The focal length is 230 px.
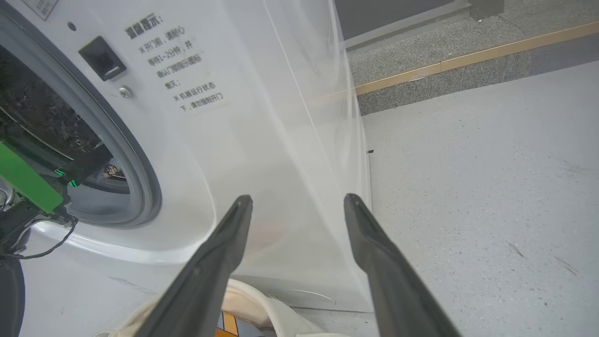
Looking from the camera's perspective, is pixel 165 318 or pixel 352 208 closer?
pixel 165 318

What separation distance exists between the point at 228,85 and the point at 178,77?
2.7 cm

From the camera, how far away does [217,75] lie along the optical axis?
0.12m

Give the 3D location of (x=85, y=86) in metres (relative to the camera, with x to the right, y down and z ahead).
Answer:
(-0.150, -0.058, 0.158)

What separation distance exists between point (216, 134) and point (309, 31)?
0.486 feet

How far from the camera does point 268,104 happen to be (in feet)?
0.41

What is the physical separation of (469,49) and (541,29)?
0.631 feet

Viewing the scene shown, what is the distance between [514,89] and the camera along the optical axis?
0.65 m

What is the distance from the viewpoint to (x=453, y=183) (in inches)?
20.76

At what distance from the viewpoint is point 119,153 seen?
0.661 ft

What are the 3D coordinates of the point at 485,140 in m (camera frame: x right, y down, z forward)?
(0.487, -0.073, 0.574)

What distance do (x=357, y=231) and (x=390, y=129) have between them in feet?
2.38

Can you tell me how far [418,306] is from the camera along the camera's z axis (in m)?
0.06

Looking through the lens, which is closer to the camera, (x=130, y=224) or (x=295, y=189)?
(x=295, y=189)

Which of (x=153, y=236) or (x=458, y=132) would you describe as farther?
(x=458, y=132)

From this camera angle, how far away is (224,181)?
0.580 ft

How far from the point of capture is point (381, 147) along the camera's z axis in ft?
2.28

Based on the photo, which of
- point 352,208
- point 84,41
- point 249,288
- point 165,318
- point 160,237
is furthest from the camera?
point 160,237

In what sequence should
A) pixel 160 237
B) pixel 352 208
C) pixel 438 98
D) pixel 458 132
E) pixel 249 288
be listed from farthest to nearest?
pixel 438 98
pixel 458 132
pixel 160 237
pixel 249 288
pixel 352 208

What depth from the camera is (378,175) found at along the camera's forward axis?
0.62 metres

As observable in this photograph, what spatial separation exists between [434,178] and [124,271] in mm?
735

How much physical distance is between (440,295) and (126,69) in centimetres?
51.7

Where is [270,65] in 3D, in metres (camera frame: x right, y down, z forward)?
(-0.015, -0.059, 0.130)
